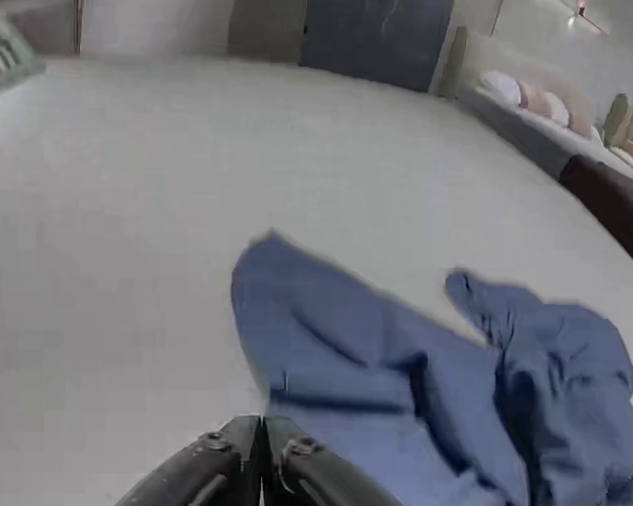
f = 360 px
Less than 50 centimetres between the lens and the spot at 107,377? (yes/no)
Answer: Yes
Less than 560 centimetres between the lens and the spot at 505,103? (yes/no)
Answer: Yes
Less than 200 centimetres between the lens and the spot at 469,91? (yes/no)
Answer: No
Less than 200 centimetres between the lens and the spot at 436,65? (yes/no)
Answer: No
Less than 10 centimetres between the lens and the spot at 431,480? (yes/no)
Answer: No
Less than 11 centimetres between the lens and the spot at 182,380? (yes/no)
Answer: No
